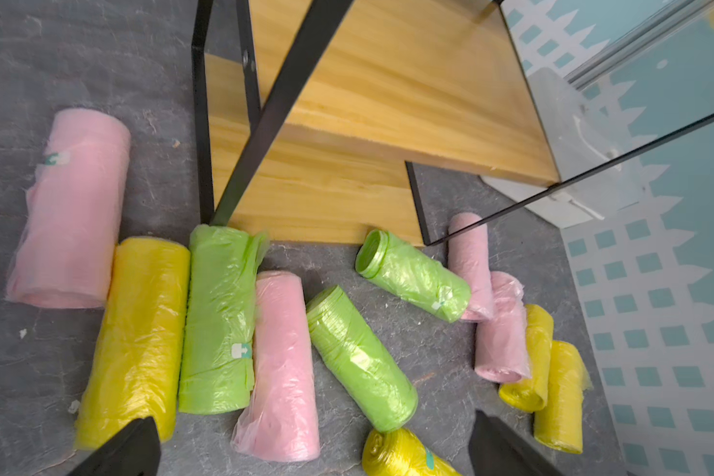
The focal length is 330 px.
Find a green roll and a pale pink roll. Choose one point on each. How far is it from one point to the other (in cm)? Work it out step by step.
Green roll: pixel (352, 351), depth ≈ 29.3 cm
Pale pink roll: pixel (278, 424), depth ≈ 24.4 cm
Gap across the image ≈ 7.3 cm
Depth gap = 29.3 - 24.4 = 4.9 cm
Total distance = √(gap across the image² + depth gap²) = √(7.3² + 4.9²) = 8.8 cm
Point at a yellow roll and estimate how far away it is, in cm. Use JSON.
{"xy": [139, 345], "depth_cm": 21.8}
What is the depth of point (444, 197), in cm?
49.6
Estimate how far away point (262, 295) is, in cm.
27.5
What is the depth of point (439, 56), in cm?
25.1
